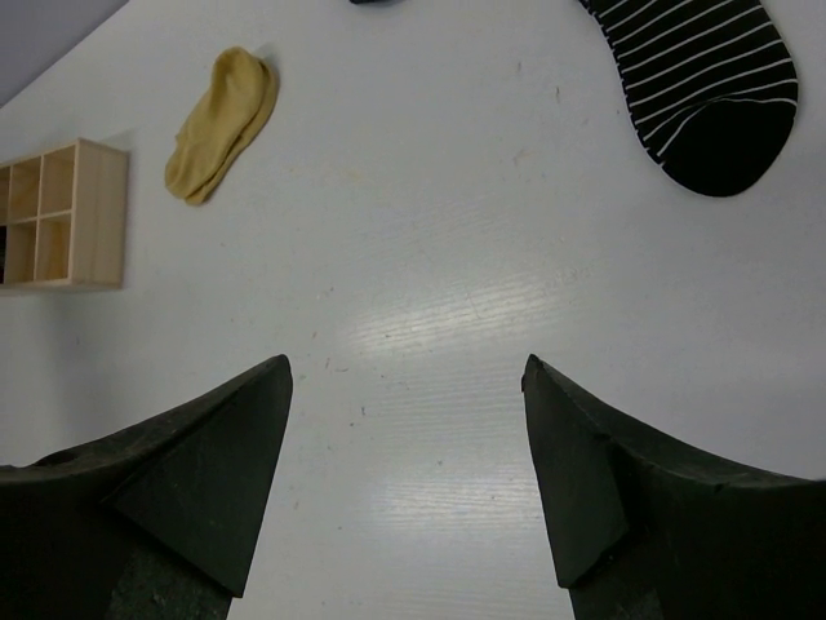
Query: How far do I shift left or right to line up with the striped sock?
Result: I'd say 16.7 cm right.
Query: Tell me the along-axis distance from the gripper's tips to the striped sock.
Result: Roughly 21.0 cm.
